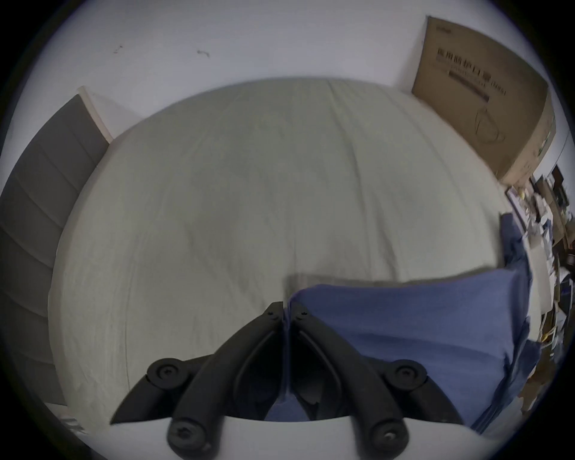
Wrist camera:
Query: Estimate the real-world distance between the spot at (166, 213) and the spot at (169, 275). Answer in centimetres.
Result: 9.3 cm or so.
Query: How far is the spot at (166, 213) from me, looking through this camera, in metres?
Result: Roughly 0.198 m.
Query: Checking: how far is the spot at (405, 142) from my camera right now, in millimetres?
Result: Around 259 mm.
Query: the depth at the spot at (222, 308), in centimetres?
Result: Around 14.2 cm.
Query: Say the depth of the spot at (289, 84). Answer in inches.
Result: That's 17.5 in.
